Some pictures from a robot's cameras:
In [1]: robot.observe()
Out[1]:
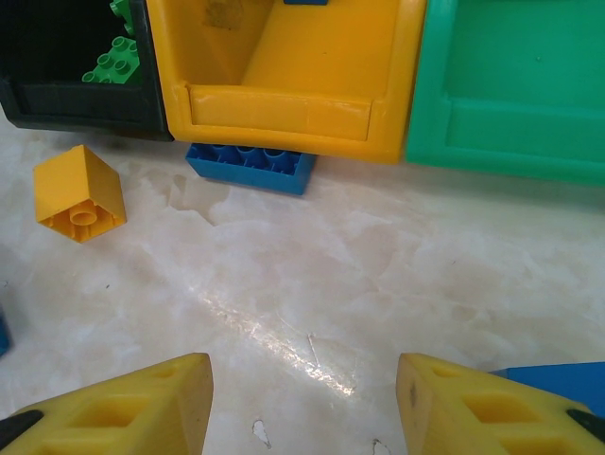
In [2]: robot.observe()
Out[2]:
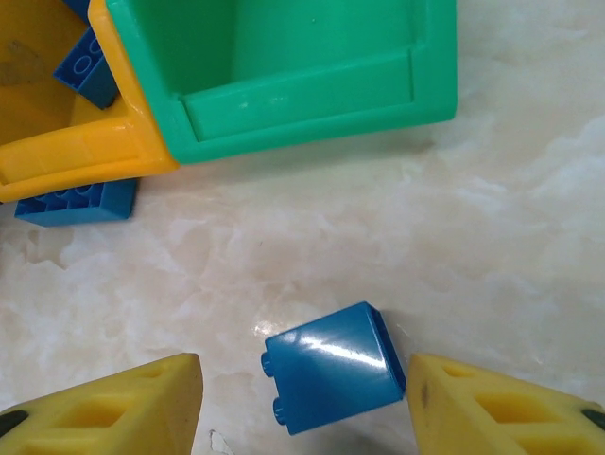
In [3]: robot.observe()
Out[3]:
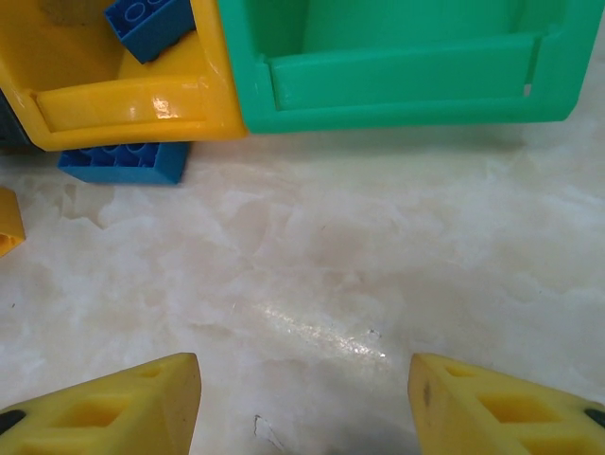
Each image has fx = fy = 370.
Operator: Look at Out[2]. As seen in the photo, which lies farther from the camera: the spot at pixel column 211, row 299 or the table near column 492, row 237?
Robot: the spot at pixel column 211, row 299
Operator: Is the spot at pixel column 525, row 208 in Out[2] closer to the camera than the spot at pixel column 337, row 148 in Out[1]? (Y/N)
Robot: Y
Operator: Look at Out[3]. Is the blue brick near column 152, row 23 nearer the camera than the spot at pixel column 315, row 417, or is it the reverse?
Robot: the spot at pixel column 315, row 417
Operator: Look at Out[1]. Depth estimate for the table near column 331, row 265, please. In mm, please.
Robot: around 183 millimetres
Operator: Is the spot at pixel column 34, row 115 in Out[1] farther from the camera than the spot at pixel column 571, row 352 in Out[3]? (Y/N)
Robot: Y
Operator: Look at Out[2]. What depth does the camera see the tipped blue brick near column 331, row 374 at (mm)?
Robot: around 123 millimetres
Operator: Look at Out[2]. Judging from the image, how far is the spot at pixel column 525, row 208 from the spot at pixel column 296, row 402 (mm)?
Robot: around 113 millimetres
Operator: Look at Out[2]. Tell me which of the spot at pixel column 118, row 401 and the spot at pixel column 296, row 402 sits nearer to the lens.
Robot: the spot at pixel column 118, row 401
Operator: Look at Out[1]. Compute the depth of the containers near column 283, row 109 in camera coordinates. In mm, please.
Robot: around 174 millimetres
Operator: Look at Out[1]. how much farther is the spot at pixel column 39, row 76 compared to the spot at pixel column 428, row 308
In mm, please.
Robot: around 69 millimetres
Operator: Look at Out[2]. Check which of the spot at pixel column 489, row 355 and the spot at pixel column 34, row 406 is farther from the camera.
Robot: the spot at pixel column 489, row 355
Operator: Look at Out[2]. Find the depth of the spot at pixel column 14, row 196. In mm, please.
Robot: around 201 millimetres
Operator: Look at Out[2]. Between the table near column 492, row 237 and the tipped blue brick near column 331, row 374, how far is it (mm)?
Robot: around 82 millimetres
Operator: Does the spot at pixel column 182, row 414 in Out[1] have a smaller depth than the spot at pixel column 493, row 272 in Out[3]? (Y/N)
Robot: Y
